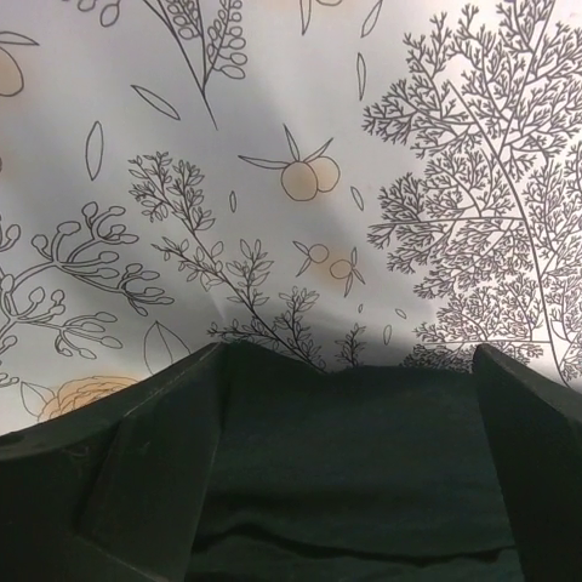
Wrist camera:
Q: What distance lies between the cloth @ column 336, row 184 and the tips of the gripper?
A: 5.4 cm.
